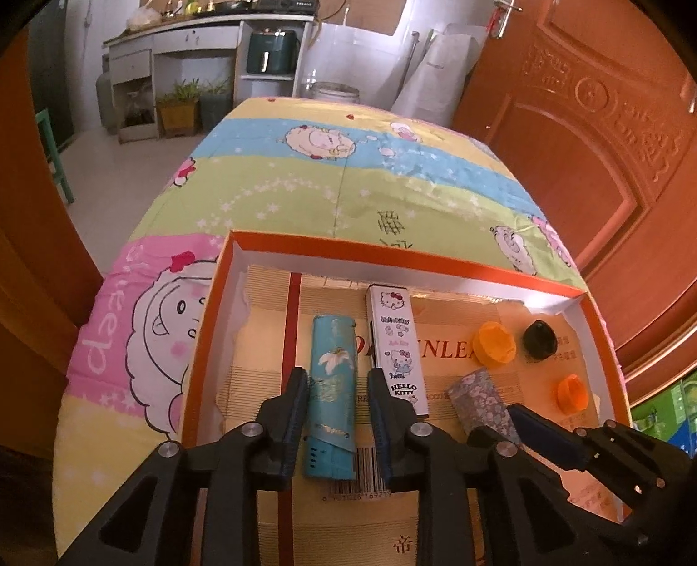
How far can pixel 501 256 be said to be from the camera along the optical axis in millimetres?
243

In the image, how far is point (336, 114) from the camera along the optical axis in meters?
0.393

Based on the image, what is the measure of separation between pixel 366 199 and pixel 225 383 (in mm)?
191

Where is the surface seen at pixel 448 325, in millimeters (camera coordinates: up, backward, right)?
(-27, -173, 65)

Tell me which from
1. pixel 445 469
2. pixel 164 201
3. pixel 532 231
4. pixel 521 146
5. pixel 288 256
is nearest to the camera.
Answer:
pixel 445 469

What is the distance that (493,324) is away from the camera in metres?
0.169

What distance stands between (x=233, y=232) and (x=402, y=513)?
0.550ft

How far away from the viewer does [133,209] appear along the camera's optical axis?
0.905 meters

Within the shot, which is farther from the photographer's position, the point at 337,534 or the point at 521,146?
the point at 521,146

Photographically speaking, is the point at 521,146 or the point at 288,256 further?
the point at 521,146

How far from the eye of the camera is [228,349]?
130 mm

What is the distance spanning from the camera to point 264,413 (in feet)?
0.285

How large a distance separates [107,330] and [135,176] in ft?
4.655

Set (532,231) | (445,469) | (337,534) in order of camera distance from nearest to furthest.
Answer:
(445,469) < (337,534) < (532,231)

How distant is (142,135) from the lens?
1221mm

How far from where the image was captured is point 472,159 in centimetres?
40.1

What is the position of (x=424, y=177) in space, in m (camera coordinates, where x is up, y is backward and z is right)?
(0.124, -0.302, 0.088)

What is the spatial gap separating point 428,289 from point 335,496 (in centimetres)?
13.8

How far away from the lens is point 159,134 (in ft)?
4.039

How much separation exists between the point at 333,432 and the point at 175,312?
10.9cm

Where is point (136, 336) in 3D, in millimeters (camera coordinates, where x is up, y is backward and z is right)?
(-28, -123, -120)

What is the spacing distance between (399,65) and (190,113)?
137.2cm

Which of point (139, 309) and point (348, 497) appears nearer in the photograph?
point (348, 497)
